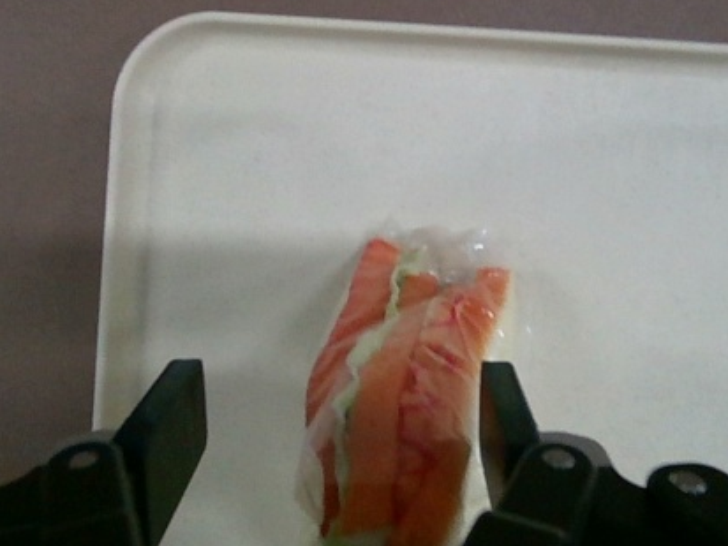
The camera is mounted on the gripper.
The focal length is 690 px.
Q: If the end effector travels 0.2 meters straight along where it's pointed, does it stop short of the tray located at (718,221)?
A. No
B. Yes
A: A.
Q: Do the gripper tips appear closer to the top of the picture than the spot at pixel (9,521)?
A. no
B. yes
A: B.
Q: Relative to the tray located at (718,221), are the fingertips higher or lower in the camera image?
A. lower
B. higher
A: A.
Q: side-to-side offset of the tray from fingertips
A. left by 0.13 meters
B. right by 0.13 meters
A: B.
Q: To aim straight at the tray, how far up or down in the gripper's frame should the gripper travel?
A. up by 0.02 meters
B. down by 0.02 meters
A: A.
